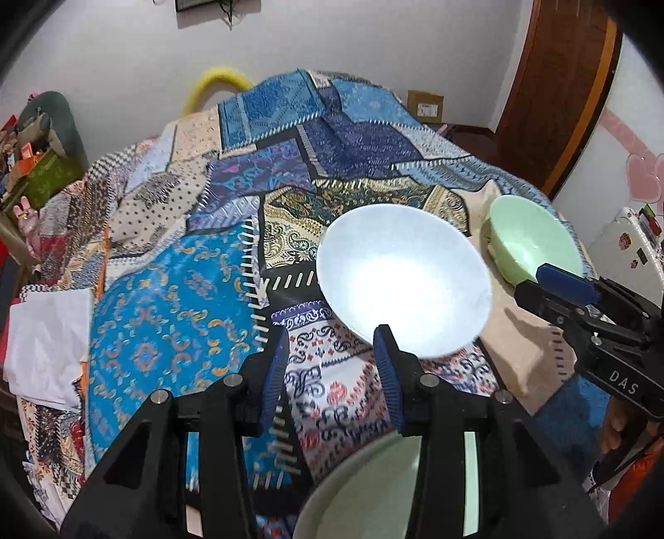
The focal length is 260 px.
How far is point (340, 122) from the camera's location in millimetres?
466

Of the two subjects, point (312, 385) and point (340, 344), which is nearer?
point (312, 385)

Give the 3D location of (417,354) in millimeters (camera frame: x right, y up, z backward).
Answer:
(53, -55, -149)

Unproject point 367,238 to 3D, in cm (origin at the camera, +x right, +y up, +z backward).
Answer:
(3.0, 2.6, -22.2)

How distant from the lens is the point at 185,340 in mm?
200

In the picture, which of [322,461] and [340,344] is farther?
[340,344]

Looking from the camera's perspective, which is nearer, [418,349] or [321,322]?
[418,349]

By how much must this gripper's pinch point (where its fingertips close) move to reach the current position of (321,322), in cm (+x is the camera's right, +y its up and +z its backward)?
(-0.9, -0.9, -7.1)

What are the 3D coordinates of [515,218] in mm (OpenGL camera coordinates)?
(237, 65, -265)

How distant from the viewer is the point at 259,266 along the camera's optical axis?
22.3cm

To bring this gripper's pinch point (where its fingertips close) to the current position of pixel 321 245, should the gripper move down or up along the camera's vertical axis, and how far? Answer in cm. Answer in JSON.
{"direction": "up", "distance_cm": 5.2}

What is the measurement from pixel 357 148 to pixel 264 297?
1.036 feet

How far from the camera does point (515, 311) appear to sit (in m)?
0.21

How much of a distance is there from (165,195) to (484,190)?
53.0cm

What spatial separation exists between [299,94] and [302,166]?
288 mm

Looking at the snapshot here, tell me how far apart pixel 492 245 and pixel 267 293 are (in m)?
0.24

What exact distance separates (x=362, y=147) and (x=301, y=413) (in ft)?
1.33

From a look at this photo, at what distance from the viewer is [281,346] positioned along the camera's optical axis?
105mm

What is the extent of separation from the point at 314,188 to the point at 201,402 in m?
0.29

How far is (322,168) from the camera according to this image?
38.8 centimetres

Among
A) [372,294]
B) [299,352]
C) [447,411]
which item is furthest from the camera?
[372,294]

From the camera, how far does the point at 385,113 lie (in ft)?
1.74

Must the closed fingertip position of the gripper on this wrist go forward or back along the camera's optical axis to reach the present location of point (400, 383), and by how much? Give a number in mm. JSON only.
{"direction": "back", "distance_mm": 53}

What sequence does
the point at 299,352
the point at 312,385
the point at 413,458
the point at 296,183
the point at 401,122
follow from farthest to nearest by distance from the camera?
the point at 401,122 > the point at 296,183 > the point at 299,352 > the point at 312,385 > the point at 413,458

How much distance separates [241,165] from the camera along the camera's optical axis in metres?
0.43

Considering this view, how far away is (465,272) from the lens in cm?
20.6

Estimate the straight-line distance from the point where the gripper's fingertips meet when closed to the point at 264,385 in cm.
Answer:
5.8
